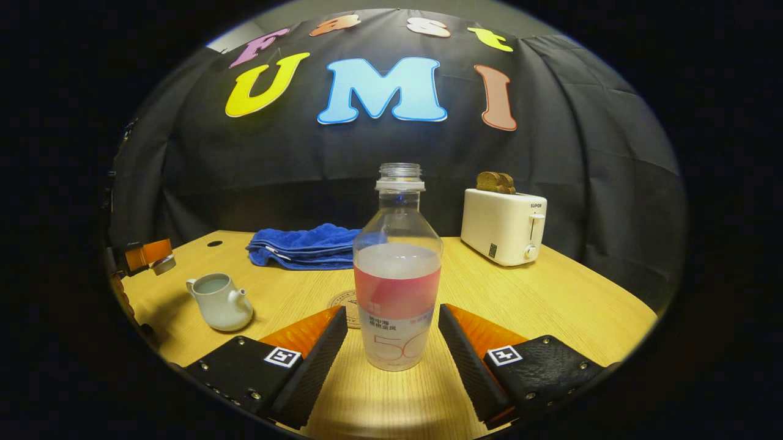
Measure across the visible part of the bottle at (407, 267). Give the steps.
Physical size ≈ 5.1 cm
Opposite edges: (353, 267), (440, 267)
Size in the image = 440 − 353 = 87 px
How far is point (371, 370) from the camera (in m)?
0.136
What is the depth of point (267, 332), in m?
0.169
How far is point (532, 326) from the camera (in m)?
0.170
